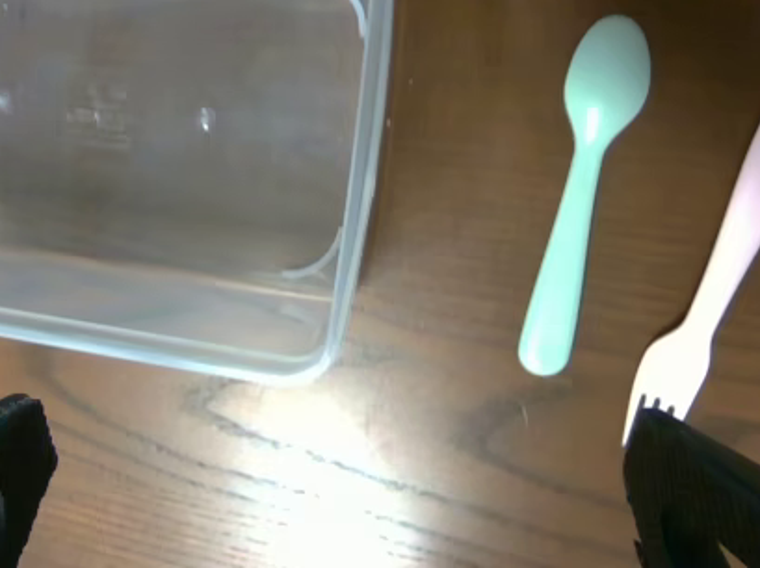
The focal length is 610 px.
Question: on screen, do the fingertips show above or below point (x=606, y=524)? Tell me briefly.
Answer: In the picture, the fingertips are above point (x=606, y=524).

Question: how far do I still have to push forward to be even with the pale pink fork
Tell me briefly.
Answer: Still 139mm.

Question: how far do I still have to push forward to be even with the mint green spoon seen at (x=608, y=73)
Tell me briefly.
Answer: Still 187mm.

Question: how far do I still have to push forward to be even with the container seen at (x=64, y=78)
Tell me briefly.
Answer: Still 246mm.

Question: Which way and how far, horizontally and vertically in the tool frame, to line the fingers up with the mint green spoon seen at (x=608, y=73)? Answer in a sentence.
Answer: Shift 116mm right and 27mm up.

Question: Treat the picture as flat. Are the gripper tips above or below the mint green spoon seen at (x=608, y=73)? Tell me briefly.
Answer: In the picture, the gripper tips are below the mint green spoon seen at (x=608, y=73).

